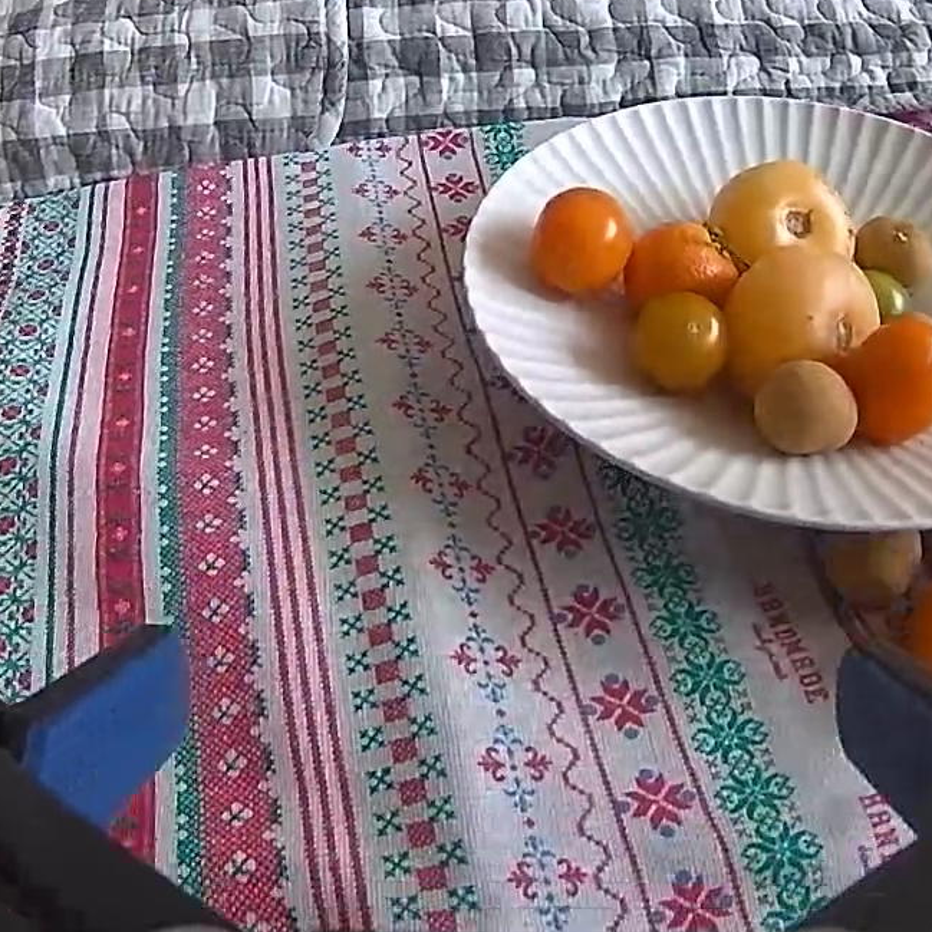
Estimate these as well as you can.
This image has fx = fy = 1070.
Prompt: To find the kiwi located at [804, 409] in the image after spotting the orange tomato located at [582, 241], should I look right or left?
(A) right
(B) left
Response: A

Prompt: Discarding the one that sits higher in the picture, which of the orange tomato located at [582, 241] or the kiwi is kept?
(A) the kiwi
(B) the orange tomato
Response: A

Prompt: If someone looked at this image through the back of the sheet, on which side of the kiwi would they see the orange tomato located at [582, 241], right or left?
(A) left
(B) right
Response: B

